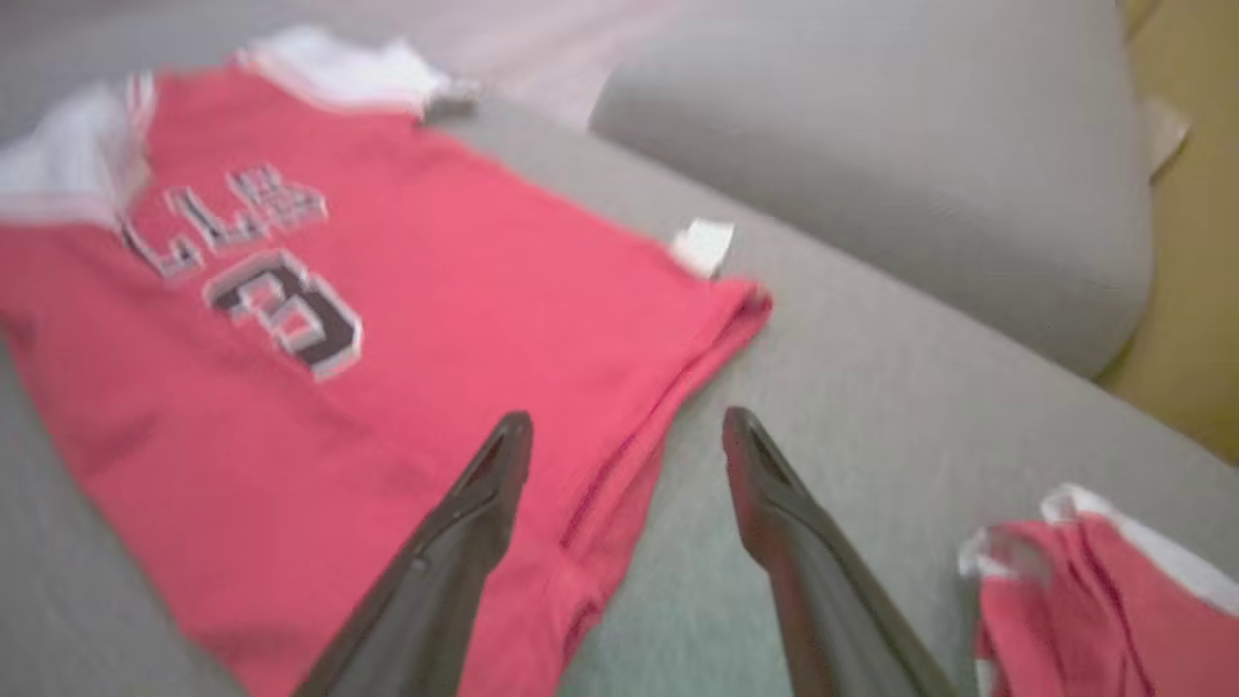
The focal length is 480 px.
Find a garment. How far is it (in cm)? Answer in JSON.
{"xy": [435, 320], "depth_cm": 20.7}
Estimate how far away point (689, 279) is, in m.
0.238
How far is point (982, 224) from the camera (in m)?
0.387
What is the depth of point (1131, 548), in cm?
15.1
